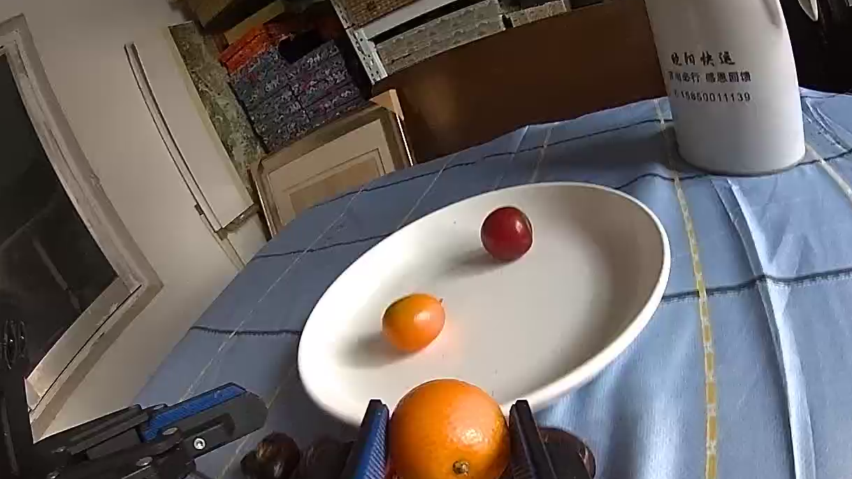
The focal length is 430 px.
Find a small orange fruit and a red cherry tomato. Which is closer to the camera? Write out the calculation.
Small orange fruit: at (413, 322), depth ~ 27.1 cm
Red cherry tomato: at (507, 233), depth ~ 31.3 cm
Compare the depths: 27.1 < 31.3
Closer: small orange fruit
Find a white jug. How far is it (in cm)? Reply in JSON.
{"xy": [727, 38], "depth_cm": 24.1}
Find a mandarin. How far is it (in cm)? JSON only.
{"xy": [449, 440], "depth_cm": 10.5}
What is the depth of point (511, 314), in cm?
28.3
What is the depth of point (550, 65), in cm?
100.7
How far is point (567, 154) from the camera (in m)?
0.479
